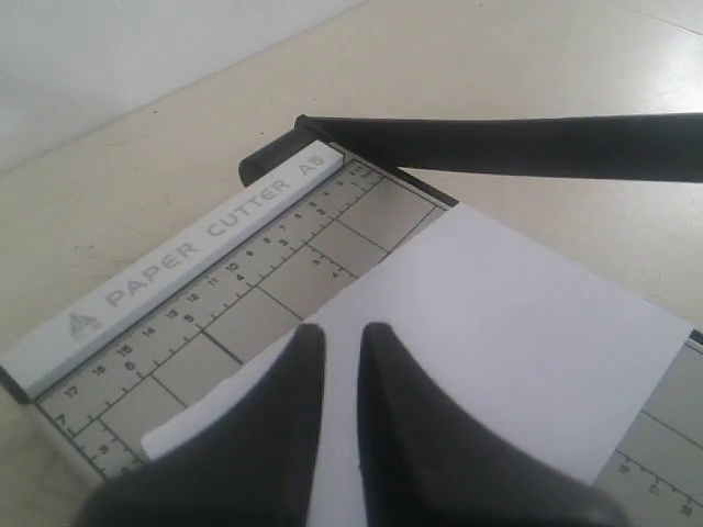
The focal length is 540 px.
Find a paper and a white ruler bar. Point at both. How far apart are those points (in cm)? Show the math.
Paper: pixel (516, 318), depth ≈ 21.3 cm
White ruler bar: pixel (188, 269), depth ≈ 20.4 cm
Gap across the image ≈ 12.8 cm
Depth gap = 21.3 - 20.4 = 0.9 cm
Distance = sqrt(gap across the image^2 + depth gap^2) = sqrt(12.8^2 + 0.9^2) = 12.8 cm
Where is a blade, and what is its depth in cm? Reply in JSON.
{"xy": [527, 146], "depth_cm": 21.2}
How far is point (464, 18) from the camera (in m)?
0.464
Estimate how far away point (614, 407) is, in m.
0.190
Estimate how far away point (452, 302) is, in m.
0.215
